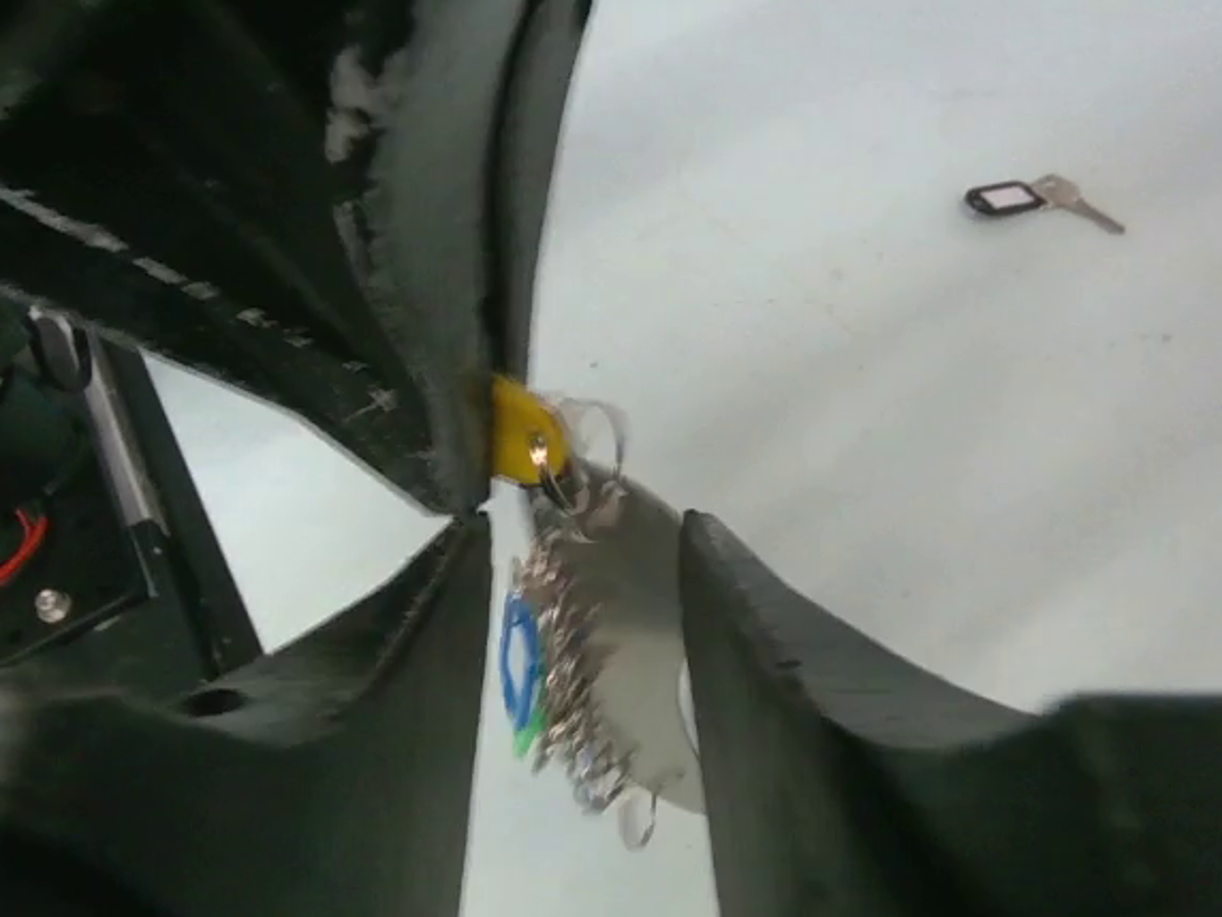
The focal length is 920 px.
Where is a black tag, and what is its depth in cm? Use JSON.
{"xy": [992, 199], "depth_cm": 49.1}
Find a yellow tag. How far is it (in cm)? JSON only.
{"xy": [526, 428], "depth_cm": 12.2}
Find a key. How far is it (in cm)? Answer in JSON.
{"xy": [1056, 189], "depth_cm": 49.7}
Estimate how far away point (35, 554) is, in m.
0.41
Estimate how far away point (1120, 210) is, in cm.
48.6
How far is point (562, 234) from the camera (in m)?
0.52
